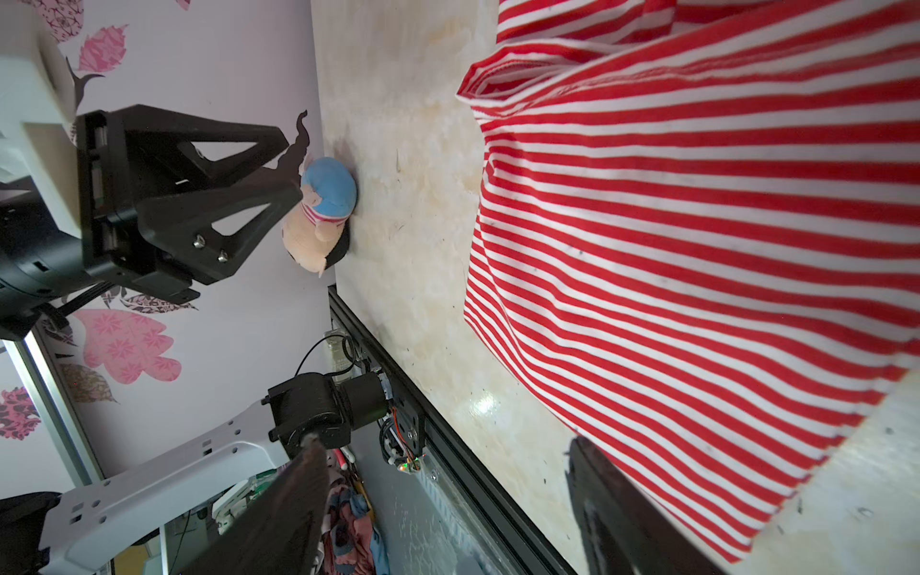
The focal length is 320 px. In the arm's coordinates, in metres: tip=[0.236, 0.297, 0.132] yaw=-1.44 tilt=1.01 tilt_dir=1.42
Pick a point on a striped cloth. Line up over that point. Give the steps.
Striped cloth: at (695, 282)
Where the gripper would land: (648, 361)
Offset right in the image ≈ 0.014 m
Offset up in the image ≈ 0.039 m
Image right, in the arm's axes = (cos(yaw), sin(yaw)) = (cos(-1.44), sin(-1.44)) = (0.130, -0.991)
Image up, in the arm's axes = (-sin(yaw), cos(yaw)) = (0.991, 0.130)
Move = offset right * image right + offset up * image up = 0.014 * (0.130, -0.991) + 0.039 * (0.991, 0.130) = (0.040, -0.009) m
New position = tip + move = (0.236, 0.297) + (0.040, -0.009) = (0.276, 0.288) m
Distance to move = sqrt(0.040^2 + (-0.009)^2) = 0.041 m
Lined up already (within 0.02 m)? 0.041 >= 0.02, so no
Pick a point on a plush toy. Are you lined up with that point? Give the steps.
Plush toy: at (314, 222)
Where the gripper would land: (648, 361)
Offset right in the image ≈ -0.423 m
Offset up in the image ≈ 0.038 m
Image right, in the arm's axes = (cos(yaw), sin(yaw)) = (cos(-1.44), sin(-1.44)) = (0.130, -0.991)
Image up, in the arm's axes = (-sin(yaw), cos(yaw)) = (0.991, 0.130)
Move = offset right * image right + offset up * image up = -0.423 * (0.130, -0.991) + 0.038 * (0.991, 0.130) = (-0.017, 0.424) m
New position = tip + move = (0.236, 0.297) + (-0.017, 0.424) = (0.219, 0.721) m
Distance to move = sqrt((-0.017)^2 + 0.424^2) = 0.424 m
Lined up (within 0.02 m)? 0.424 >= 0.02, so no
